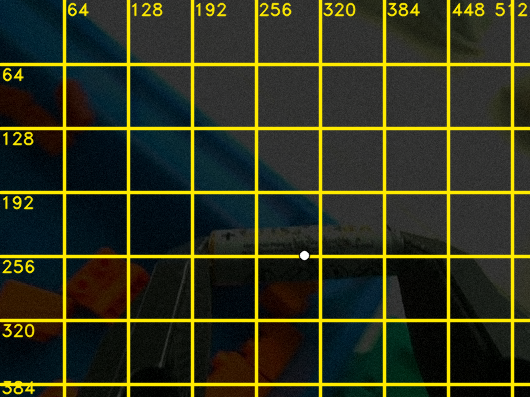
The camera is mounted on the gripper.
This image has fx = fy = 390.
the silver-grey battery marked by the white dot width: 1.4 cm
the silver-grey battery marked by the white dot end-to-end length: 4.7 cm
